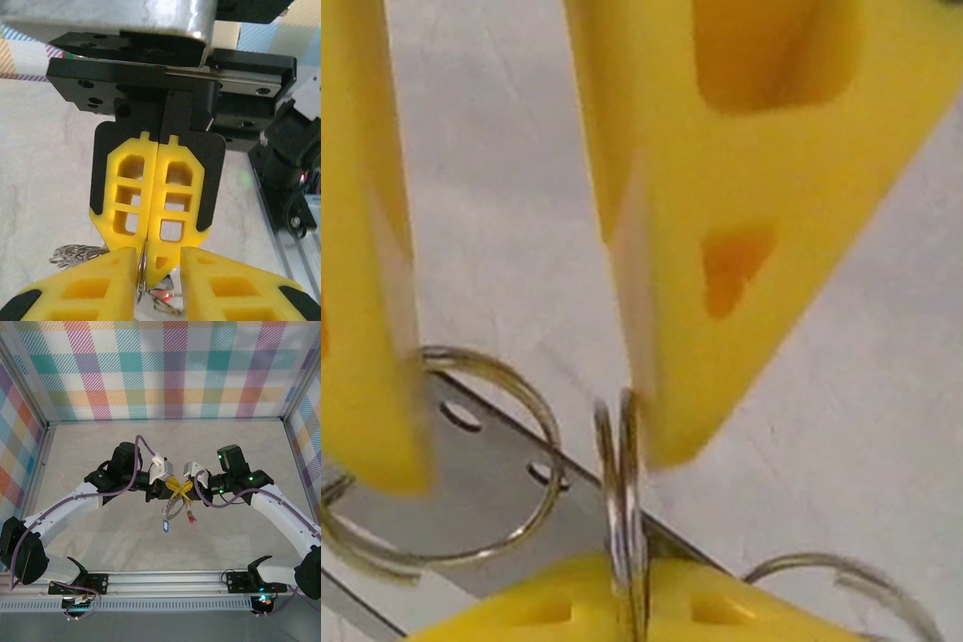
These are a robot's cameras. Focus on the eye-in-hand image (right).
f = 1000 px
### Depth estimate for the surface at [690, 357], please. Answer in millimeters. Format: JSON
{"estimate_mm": 64}

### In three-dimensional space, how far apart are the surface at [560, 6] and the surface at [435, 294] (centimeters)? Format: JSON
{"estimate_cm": 15.9}

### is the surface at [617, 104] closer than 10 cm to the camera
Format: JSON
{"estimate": true}

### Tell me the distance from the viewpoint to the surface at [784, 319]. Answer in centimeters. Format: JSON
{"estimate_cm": 6.4}

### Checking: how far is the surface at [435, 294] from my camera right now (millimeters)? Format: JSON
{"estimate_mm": 375}

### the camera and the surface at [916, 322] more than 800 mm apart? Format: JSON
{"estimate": false}

